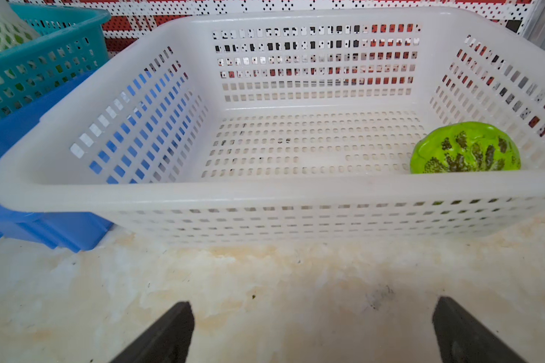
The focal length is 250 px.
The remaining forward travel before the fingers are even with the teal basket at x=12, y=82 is 182 millimetres.
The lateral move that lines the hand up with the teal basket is 281 millimetres left.
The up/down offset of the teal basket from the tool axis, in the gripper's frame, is 57 millimetres up.
